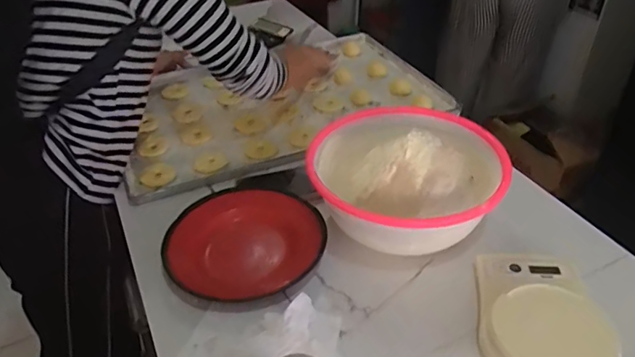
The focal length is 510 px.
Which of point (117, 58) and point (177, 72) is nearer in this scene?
point (117, 58)

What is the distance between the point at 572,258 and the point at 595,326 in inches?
6.45

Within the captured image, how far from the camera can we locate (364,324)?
1.998ft

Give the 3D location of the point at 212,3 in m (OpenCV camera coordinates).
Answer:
(-0.156, -0.261, 0.769)

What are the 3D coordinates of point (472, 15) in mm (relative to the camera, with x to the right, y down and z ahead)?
(494, -519, 1643)

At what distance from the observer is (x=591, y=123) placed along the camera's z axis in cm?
173.1

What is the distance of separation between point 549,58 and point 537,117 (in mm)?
201

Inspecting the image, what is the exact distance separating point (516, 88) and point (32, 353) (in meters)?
1.74

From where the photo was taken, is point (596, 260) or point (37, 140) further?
point (37, 140)

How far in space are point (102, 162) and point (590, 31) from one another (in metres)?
1.50

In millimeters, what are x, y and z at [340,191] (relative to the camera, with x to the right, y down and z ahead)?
(30, 17, 684)

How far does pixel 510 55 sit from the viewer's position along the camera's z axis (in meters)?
1.65

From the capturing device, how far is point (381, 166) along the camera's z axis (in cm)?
67.4

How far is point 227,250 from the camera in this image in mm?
687

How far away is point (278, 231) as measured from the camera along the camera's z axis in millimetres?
706

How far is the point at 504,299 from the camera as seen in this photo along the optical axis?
576mm

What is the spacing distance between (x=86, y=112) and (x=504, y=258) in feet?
2.05

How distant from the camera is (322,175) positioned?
0.70m

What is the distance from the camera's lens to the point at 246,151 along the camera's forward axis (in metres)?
0.86

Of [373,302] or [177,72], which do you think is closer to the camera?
[373,302]

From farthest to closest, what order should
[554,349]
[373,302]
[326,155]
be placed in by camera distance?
[326,155] → [373,302] → [554,349]

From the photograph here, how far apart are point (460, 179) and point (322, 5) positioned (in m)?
1.89

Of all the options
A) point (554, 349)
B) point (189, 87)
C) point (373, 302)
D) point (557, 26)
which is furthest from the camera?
point (557, 26)
